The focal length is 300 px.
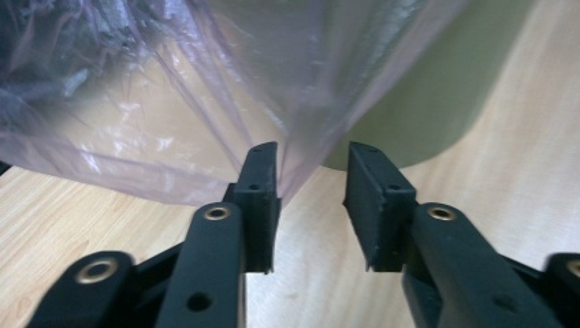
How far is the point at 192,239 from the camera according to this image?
65 mm

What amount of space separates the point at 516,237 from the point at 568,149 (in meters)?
0.068

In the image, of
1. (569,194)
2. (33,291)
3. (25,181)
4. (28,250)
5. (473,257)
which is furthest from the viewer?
(25,181)

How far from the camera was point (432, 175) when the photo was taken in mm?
184

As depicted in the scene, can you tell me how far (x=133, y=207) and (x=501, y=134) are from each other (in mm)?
273

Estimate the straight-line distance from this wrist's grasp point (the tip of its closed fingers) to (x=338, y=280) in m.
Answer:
0.079

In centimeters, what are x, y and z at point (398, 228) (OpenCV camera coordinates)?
(2.9, 1.7, 7.8)

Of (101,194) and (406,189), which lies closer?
(406,189)

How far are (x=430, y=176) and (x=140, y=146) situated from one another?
218 millimetres

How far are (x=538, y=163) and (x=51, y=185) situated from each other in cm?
39.6

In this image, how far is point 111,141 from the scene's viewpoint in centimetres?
24.7

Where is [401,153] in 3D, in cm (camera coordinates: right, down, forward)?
(6.7, -0.6, 17.8)

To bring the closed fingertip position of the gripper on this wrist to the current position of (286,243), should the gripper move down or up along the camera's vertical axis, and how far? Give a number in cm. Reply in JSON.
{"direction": "down", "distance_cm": 4.2}

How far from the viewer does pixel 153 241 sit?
0.706ft

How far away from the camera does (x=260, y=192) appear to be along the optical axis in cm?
7.8

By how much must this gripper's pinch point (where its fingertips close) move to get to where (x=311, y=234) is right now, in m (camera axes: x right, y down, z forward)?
(0.004, 0.036, 0.071)

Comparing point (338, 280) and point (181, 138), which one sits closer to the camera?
point (338, 280)

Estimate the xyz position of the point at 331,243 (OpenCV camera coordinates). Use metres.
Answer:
(0.025, 0.048, 0.177)

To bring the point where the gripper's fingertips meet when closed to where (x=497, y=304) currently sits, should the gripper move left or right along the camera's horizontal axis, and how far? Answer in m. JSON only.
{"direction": "right", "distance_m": 0.026}

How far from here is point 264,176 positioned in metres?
0.084

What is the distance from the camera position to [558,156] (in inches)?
6.73

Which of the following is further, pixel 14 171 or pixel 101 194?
pixel 14 171

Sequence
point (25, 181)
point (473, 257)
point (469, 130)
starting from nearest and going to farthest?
point (473, 257)
point (469, 130)
point (25, 181)

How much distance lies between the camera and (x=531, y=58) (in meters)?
0.220

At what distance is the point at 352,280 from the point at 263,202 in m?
0.108

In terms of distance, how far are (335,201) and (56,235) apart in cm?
23.4

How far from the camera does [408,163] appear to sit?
0.618ft
